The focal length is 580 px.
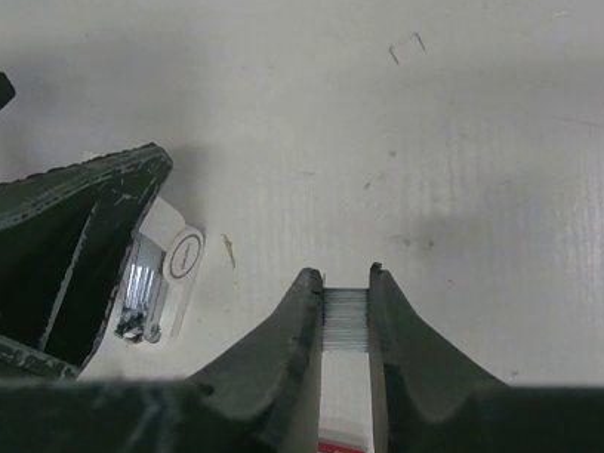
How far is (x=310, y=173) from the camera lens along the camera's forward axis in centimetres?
24.6

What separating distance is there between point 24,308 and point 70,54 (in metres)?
0.161

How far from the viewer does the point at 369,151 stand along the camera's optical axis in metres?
0.235

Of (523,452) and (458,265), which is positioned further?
(458,265)

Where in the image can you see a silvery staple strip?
(345,314)

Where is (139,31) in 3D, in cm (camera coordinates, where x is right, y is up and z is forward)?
(-7.5, 9.0, 27.2)

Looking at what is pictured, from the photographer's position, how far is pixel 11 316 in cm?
17.1

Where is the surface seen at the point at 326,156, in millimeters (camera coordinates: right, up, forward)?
(11, 30, 242)

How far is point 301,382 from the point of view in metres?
0.080

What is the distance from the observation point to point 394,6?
0.741 ft

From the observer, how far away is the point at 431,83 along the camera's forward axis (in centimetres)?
22.3

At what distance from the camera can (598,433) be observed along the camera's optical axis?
3.1cm

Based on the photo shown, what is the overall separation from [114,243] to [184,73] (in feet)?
0.328

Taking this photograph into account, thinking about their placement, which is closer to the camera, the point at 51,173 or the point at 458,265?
the point at 51,173

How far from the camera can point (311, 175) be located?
24.5 centimetres

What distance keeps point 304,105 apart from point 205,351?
12.1 centimetres

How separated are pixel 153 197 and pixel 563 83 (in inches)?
6.11

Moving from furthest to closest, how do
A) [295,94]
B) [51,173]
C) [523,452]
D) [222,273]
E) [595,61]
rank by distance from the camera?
[222,273] → [295,94] → [595,61] → [51,173] → [523,452]

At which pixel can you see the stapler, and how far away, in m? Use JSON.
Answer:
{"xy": [156, 274], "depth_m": 0.264}
